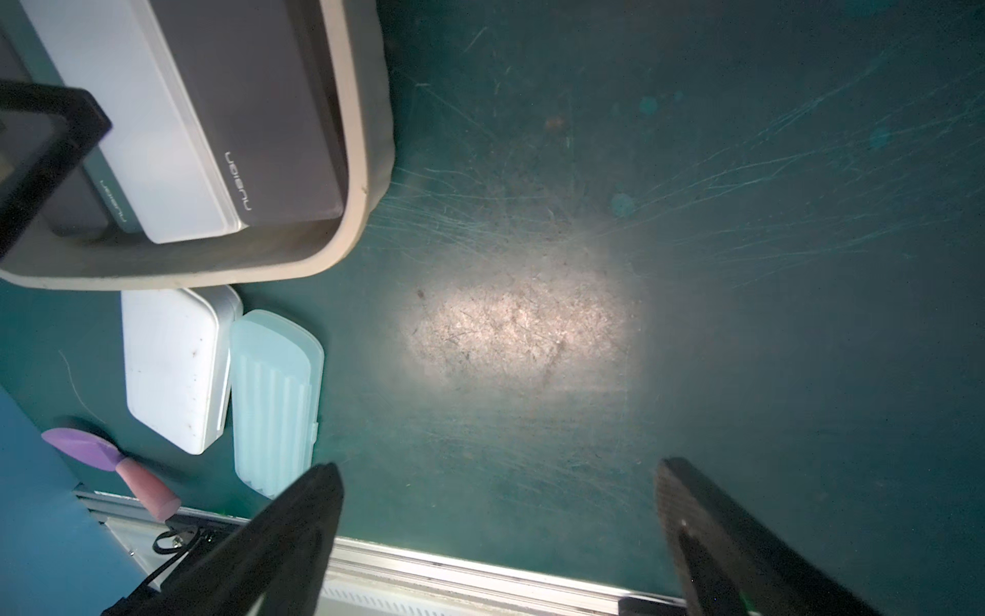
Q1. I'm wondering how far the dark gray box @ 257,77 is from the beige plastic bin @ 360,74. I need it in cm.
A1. about 4.8 cm

